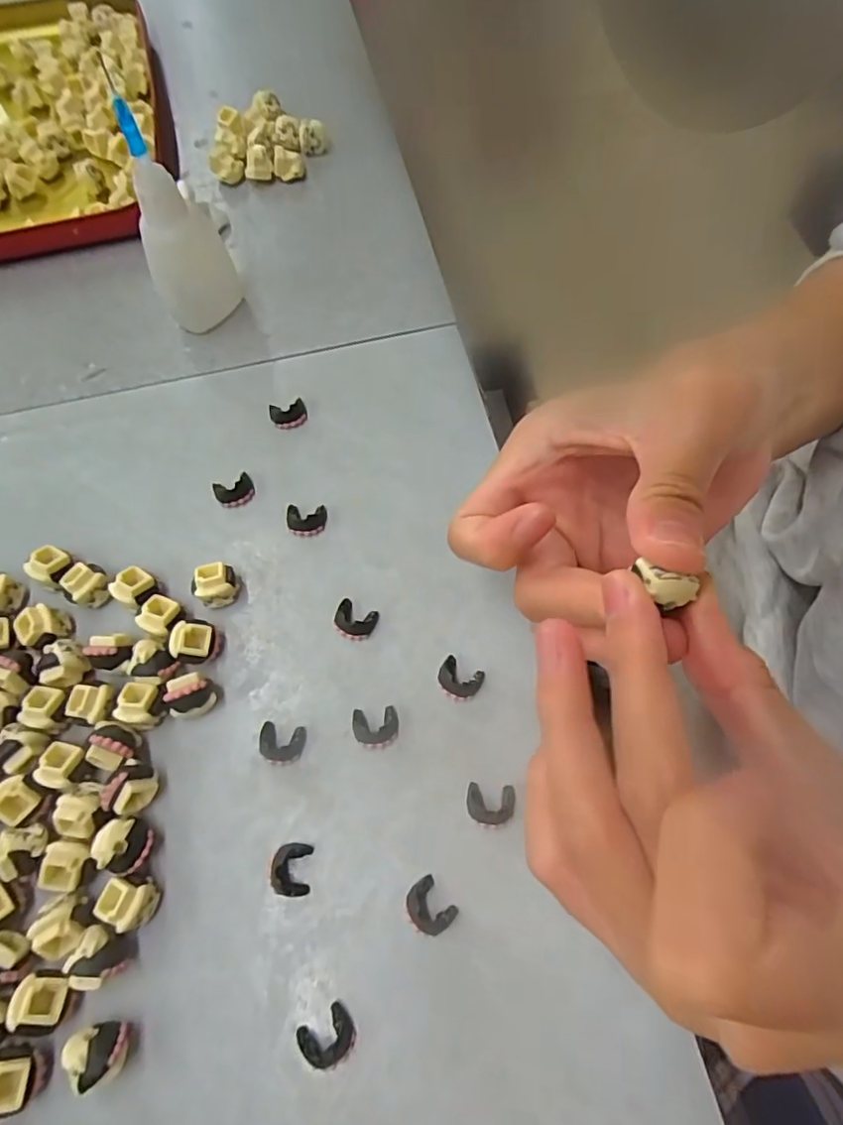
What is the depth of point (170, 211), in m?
0.227
